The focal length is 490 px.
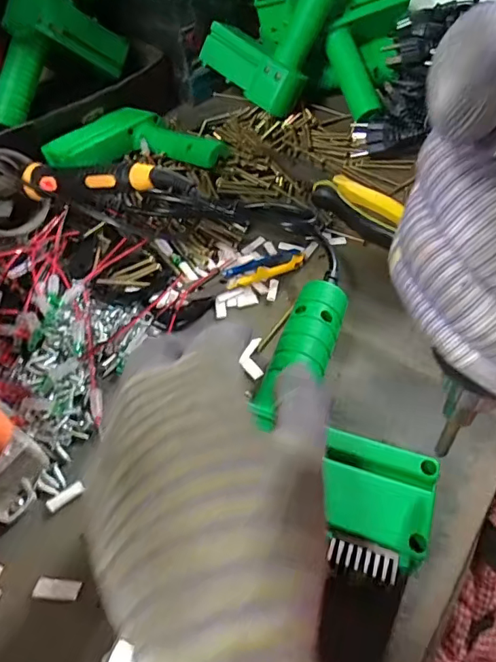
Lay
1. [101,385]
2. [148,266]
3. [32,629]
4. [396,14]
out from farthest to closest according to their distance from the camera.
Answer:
[396,14], [148,266], [101,385], [32,629]

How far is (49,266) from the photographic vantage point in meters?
0.394

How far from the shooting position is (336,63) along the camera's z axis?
49.6 centimetres

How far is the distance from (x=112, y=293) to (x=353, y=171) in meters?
0.261

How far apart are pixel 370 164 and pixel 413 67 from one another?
119mm

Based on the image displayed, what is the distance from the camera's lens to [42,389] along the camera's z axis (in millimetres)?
339

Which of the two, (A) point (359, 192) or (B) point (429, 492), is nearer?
(B) point (429, 492)

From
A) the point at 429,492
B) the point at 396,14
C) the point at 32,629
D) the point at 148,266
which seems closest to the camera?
the point at 429,492

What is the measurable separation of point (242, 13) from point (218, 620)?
22.95 inches

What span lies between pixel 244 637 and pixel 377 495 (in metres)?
0.103

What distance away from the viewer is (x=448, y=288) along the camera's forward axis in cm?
12.9

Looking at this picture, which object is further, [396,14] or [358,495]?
[396,14]

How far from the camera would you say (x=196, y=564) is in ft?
0.524

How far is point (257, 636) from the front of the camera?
0.490 feet

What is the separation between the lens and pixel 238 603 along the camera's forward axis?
0.504 feet

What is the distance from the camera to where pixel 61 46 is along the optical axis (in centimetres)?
50.1

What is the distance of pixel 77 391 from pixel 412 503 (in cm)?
21.9

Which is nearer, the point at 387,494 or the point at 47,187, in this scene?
the point at 387,494

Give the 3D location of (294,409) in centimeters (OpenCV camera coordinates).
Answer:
(2.1, 3.2, 20.9)

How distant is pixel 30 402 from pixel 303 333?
175 mm

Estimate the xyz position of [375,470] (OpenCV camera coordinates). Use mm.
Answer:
(62, 66, 238)

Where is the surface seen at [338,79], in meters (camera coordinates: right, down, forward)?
(0.100, -0.278, 0.503)

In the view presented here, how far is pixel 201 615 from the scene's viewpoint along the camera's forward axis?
0.153m
